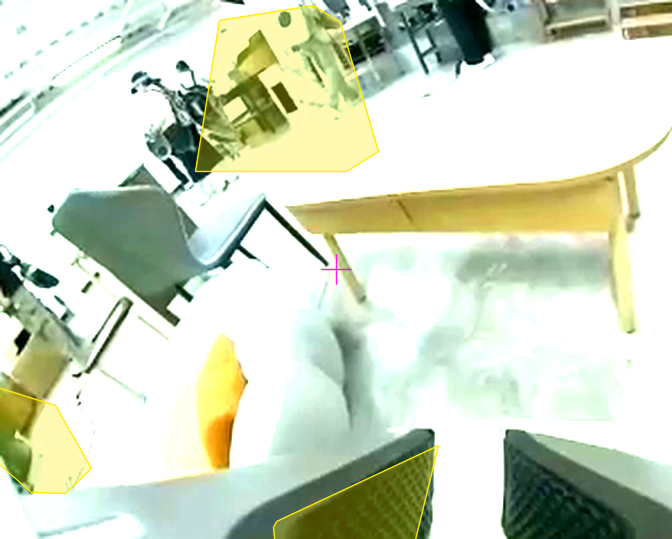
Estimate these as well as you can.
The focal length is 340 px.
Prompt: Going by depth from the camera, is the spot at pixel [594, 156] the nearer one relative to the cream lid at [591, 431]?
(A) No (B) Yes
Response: (A)

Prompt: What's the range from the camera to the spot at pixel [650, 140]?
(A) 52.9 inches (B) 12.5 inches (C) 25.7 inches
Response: (B)

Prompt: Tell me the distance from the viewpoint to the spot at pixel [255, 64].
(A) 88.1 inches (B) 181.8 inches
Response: (B)

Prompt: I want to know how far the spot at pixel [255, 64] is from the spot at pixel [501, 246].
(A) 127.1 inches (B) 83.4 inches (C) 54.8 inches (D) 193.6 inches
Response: (D)

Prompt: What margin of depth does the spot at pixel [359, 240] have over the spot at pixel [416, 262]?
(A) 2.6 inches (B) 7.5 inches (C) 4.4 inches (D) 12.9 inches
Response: (D)

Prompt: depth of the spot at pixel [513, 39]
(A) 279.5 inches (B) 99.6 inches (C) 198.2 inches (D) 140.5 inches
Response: (B)

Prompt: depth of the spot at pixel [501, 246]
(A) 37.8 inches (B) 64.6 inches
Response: (A)

